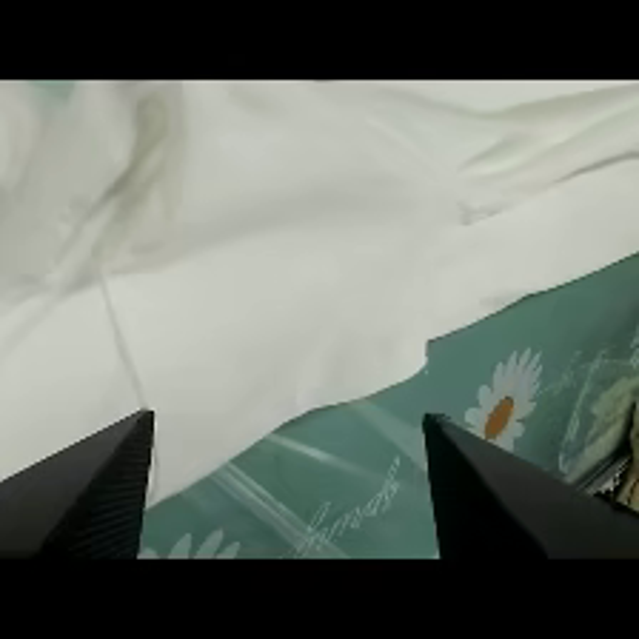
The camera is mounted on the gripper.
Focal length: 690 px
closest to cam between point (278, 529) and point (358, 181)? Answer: point (358, 181)
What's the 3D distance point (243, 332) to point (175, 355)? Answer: 3.5 cm
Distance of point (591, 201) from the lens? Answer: 48.6 cm
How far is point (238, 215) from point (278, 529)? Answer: 18.9 cm
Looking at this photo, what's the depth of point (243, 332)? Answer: 29.5 cm
